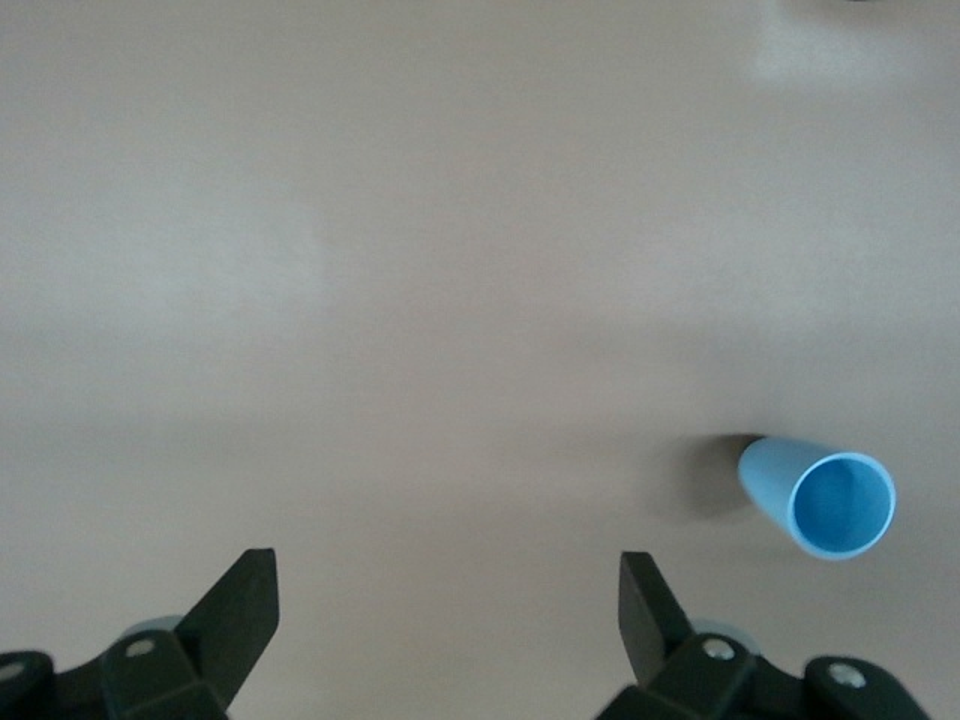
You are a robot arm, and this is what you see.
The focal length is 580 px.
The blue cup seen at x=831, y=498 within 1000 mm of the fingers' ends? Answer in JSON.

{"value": true}

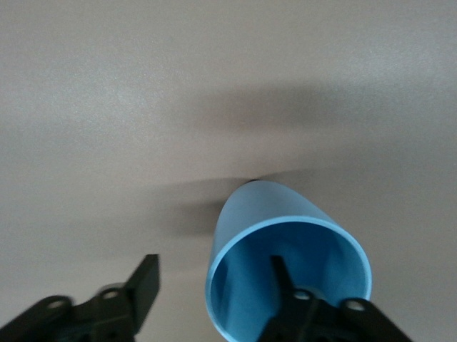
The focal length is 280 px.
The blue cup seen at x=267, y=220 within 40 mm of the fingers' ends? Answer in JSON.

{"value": false}

